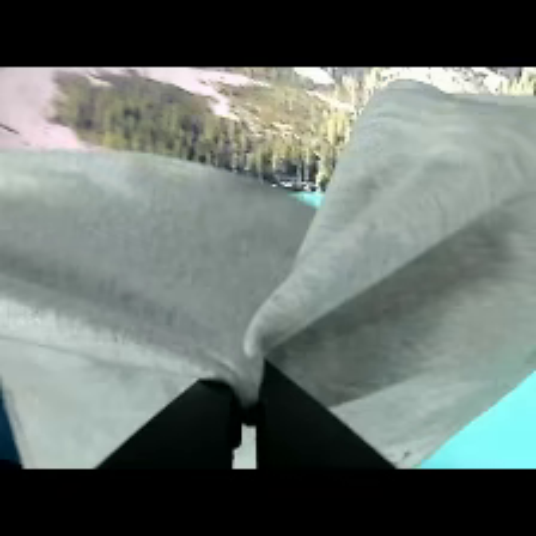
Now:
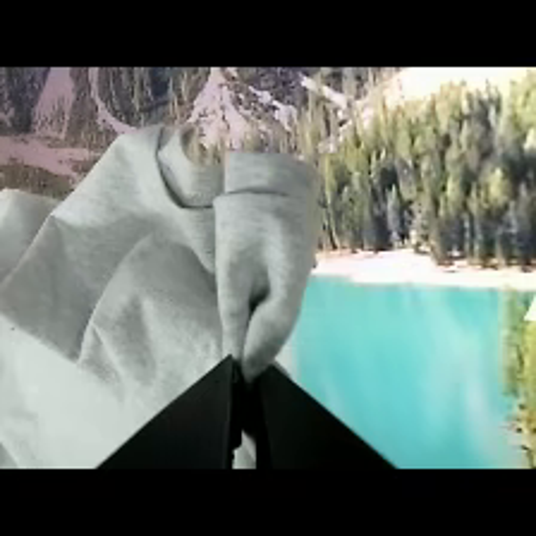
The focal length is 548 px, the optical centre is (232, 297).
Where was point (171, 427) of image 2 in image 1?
on the gripper
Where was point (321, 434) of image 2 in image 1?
on the gripper
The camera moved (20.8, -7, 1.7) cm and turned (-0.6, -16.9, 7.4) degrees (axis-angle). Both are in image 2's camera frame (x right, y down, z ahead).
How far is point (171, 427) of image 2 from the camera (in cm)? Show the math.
Same point in image 1: it moves with the camera, so can't triangulate
Estimated depth ~ 13.8 cm
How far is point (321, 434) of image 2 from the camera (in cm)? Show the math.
Same point in image 1: it moves with the camera, so can't triangulate
Estimated depth ~ 13.5 cm
